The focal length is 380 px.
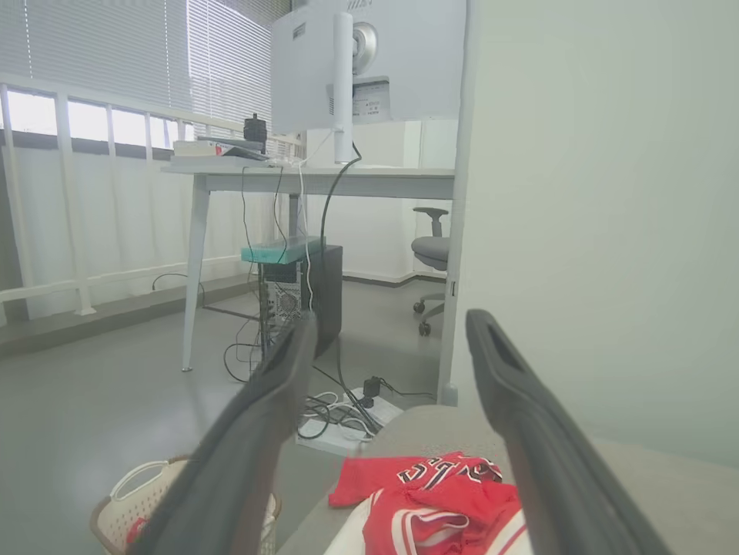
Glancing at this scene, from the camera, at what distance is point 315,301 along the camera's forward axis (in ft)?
5.68

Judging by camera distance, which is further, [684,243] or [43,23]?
[43,23]

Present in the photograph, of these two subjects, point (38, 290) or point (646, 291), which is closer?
point (646, 291)

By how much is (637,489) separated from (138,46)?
248.7cm

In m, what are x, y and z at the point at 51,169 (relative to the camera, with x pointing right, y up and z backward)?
(-1.367, 0.462, -1.693)

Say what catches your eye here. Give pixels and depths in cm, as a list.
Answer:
- garment (435, 494): 33.4 cm
- desk (311, 176): 103.4 cm

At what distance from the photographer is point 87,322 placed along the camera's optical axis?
6.099ft

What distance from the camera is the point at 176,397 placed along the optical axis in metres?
1.38

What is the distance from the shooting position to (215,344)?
1871 millimetres

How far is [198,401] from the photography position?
1358 millimetres

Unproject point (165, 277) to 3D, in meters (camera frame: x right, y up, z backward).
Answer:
(-1.172, -0.007, -2.251)

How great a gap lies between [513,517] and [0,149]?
2103mm

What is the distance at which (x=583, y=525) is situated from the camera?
50 mm

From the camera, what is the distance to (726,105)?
60.7 cm

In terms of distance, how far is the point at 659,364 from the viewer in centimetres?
71.3

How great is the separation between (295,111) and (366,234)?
2.09 meters

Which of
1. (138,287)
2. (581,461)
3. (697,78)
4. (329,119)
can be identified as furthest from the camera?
(138,287)

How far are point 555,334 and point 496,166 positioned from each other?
0.39 meters
